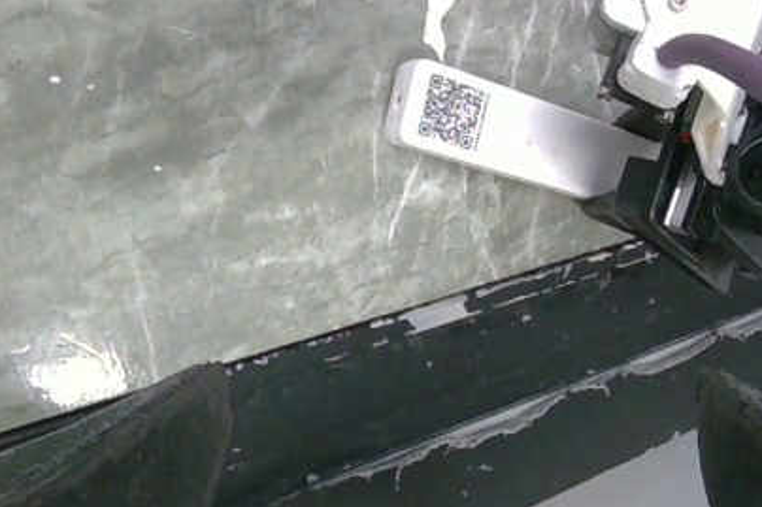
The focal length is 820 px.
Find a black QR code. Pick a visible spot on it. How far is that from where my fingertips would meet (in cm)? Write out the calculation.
Where the fingertips would meet: pixel (458, 383), depth ~ 14.9 cm
Black QR code: pixel (457, 102), depth ~ 33.7 cm
Ahead = object depth - fingertip depth = 33.7 - 14.9 = 18.8 cm
Right of the fingertips ~ -0.8 cm
Down from the fingertips ~ -9.4 cm
Distance = sqrt(ahead**2 + right**2 + down**2) = sqrt(18.8**2 + (-0.8)**2 + (-9.4)**2) = 21.0 cm
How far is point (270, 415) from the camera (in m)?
0.34
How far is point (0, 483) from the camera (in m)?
0.09
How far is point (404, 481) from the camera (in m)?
0.37
